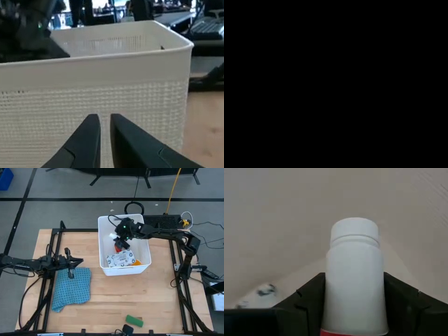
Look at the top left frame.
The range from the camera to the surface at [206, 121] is 55.4 centimeters.
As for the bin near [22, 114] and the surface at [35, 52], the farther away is the surface at [35, 52].
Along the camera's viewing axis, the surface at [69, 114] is 21.8 centimeters out.
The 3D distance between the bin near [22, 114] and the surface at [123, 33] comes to 28.2 centimeters.
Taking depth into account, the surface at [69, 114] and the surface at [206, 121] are 41.0 centimeters apart.
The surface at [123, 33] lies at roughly 45.6 centimeters from the camera.
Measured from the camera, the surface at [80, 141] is 7.8 centimeters away.
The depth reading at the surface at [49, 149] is 23.2 centimeters.
